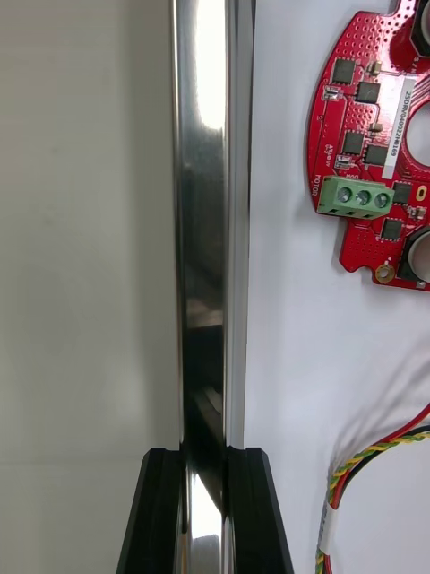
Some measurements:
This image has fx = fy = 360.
The spot at pixel 75,539 vs the board at 376,152: how much deeper into the scene is the first?
1: 8 centimetres
2: 4 centimetres
-> 2
What's the distance to the spot at pixel 401,233 from the camera position?
1: 3 centimetres
2: 13 centimetres
3: 8 centimetres
4: 4 centimetres
-> 2
Give the depth of the spot at pixel 325,374 relative to the camera.
1: 15 centimetres
2: 81 centimetres
3: 26 centimetres
4: 46 centimetres
-> 1
